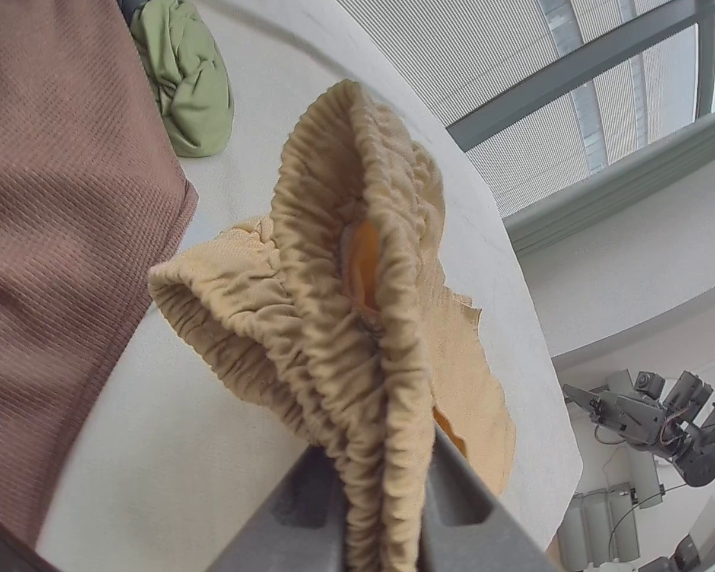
Between the spot at 170,482 and the spot at 542,20, how far is it?
1. 127.0 inches
2. 65.2 inches
Answer:
2
how far is it the spot at 529,482 to the spot at 123,200
1. 25.3 inches
2. 11.5 inches
3. 55.4 inches
Answer:
1
how far between the spot at 305,0 and the spot at 210,25
1. 16.6 inches
2. 32.5 inches
Answer:
1
